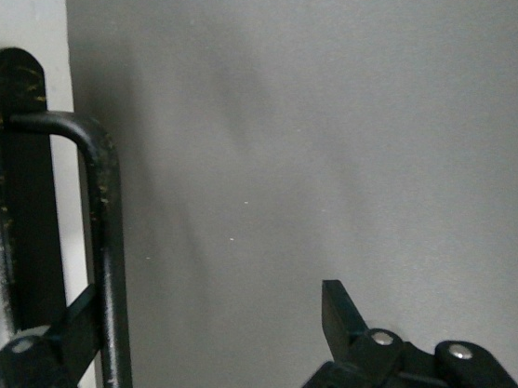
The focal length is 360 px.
(1) Say whether the black bar handle at (103, 239) is less than 0.03m from the pincer tips.
A: No
B: Yes
Solution: A
